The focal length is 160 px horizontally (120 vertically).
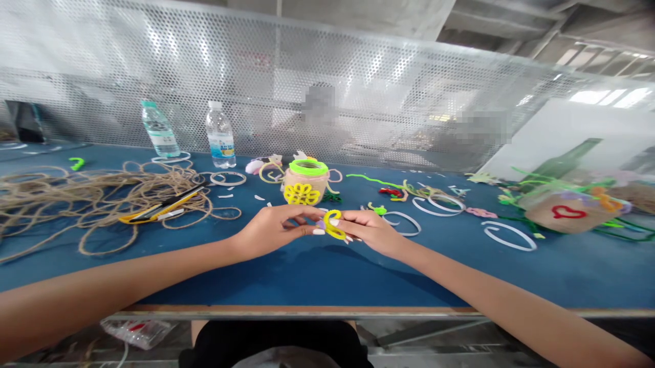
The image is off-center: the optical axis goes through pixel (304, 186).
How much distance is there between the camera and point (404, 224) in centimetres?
34.6

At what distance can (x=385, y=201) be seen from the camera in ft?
1.451

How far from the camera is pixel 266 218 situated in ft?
0.645

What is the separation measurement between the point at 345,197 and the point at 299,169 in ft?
0.640

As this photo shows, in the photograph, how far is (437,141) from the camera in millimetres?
994

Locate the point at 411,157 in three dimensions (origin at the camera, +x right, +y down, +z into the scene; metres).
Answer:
(0.563, -0.202, 0.852)

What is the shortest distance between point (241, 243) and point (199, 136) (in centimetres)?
63.9

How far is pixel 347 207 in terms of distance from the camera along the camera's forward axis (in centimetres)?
39.0

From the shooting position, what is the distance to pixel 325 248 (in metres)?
0.266

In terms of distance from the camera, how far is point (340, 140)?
80.5 cm

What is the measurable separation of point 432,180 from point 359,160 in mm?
307

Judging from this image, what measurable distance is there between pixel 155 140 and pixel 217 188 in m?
0.353

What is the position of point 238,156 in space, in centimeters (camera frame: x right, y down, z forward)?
(-26.6, -16.2, 66.1)

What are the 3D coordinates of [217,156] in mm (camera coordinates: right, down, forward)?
(-262, -120, 490)

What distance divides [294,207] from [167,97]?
2.531ft

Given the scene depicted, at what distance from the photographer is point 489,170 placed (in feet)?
2.386

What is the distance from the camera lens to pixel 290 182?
322mm

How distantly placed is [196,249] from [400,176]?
731mm
